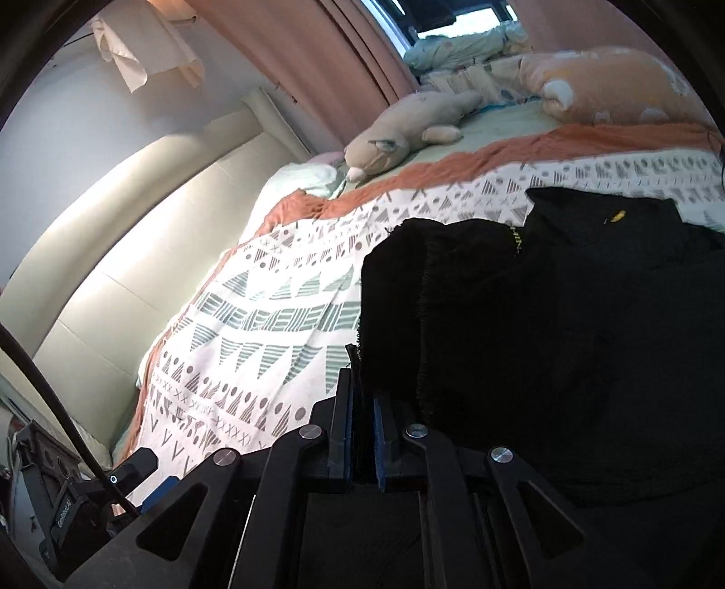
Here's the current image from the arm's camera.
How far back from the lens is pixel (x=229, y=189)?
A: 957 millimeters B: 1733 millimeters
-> A
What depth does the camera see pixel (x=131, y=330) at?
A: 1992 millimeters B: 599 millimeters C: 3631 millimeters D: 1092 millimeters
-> B
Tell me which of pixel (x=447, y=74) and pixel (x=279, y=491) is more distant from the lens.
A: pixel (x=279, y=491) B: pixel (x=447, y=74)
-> B
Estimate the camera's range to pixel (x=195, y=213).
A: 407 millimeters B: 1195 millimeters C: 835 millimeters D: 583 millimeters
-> C
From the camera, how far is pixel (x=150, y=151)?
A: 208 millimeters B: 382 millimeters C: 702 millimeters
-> C
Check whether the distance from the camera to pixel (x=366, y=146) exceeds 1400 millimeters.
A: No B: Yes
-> A
